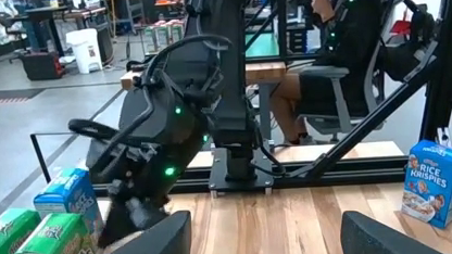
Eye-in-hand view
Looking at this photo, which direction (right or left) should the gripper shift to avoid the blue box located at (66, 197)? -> Right
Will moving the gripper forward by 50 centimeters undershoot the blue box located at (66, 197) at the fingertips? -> Nope
